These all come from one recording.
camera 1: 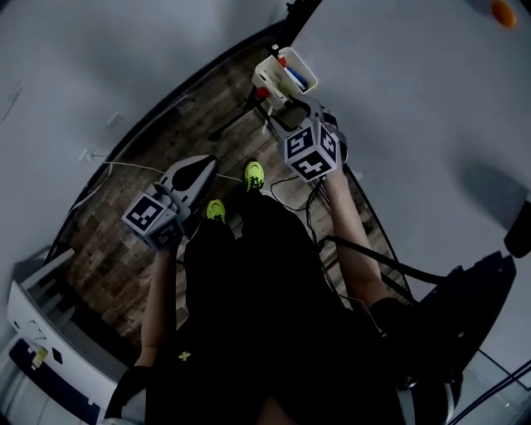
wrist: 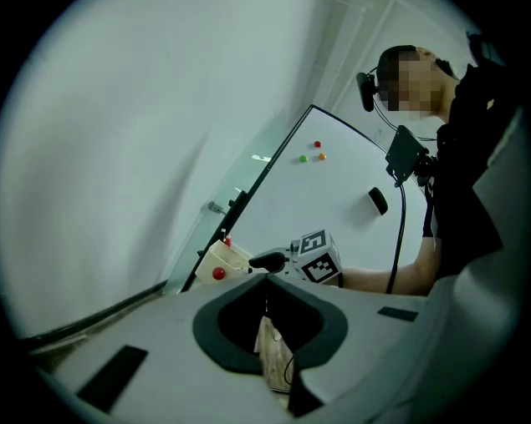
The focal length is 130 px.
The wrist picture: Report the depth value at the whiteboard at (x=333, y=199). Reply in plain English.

41.9 cm, roughly.

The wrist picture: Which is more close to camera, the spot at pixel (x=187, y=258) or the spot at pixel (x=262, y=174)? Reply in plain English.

The nearer one is the spot at pixel (x=262, y=174).

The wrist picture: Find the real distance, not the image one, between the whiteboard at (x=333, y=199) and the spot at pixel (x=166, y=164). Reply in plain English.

roughly 73.6 cm

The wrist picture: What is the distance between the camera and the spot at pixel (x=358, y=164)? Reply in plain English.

Estimated at 44.4 cm.

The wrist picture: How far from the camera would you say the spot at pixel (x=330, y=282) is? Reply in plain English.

23.2 cm.

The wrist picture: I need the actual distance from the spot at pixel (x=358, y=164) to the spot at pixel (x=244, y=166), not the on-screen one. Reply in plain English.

About 112.8 cm apart.

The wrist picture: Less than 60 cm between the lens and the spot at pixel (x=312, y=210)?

Yes

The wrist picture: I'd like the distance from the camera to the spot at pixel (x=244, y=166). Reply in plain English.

It's roughly 133.5 cm from the lens.

